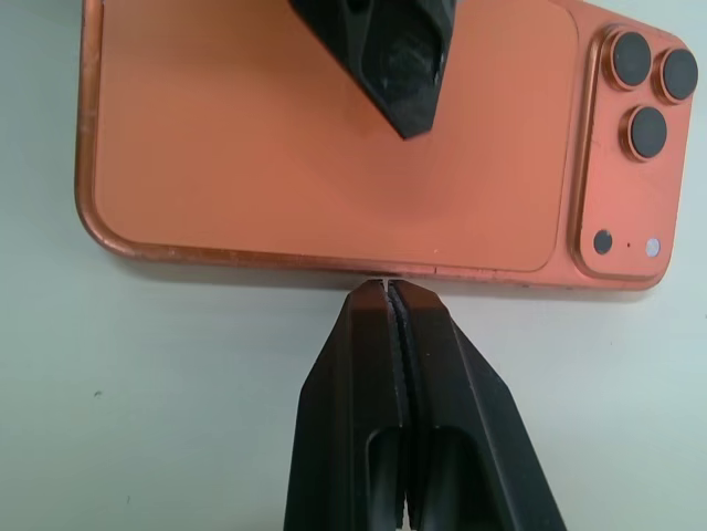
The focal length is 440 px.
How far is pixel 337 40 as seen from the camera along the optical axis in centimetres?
7.3

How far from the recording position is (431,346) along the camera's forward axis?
0.068 metres

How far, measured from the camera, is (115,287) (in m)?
0.093

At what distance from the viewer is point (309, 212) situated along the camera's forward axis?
0.090 meters

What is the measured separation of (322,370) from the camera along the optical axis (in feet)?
0.220

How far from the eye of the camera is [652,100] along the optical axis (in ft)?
0.432

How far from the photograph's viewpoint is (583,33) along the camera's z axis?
4.68 inches

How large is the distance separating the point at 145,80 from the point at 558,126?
10.1cm

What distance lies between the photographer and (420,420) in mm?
59

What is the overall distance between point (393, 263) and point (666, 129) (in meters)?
0.099

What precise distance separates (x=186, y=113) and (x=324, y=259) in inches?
1.54

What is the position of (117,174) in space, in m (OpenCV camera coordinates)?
(-0.043, -0.017, 0.080)

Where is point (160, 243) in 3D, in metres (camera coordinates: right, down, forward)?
(-0.035, -0.004, 0.082)

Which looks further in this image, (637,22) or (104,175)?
(637,22)

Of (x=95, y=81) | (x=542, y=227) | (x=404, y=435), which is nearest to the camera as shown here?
(x=404, y=435)

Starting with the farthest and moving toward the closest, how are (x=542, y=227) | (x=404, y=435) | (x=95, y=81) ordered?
(x=542, y=227)
(x=95, y=81)
(x=404, y=435)

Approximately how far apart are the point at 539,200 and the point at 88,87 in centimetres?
10.4

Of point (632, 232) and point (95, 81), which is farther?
point (632, 232)

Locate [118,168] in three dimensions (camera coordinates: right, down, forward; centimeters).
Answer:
(-4.3, -1.8, 8.0)

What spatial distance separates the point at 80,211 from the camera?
0.079 metres

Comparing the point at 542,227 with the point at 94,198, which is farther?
the point at 542,227

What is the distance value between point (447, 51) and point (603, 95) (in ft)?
0.231
